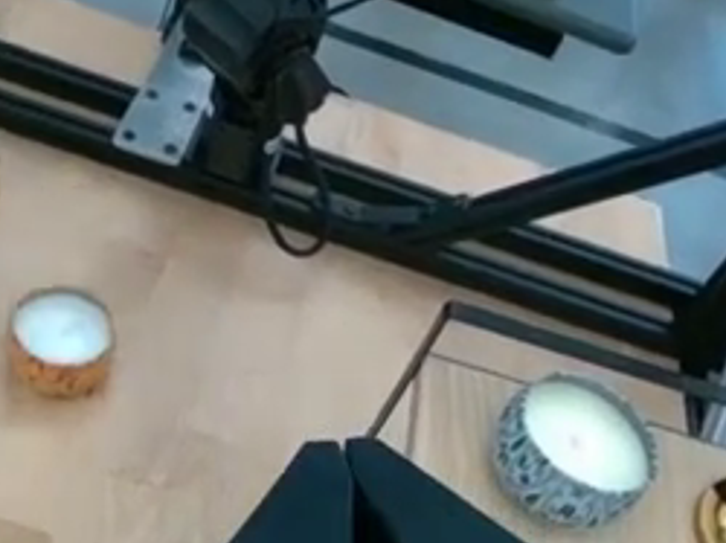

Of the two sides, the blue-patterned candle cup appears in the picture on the right.
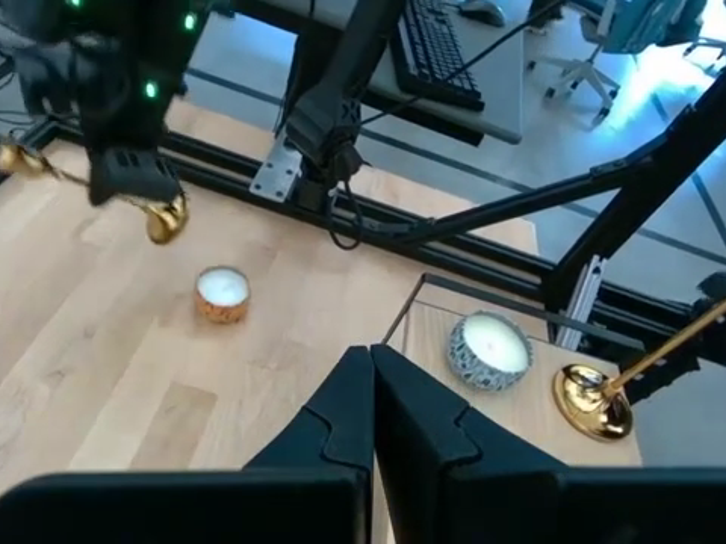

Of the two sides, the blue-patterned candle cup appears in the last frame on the right.
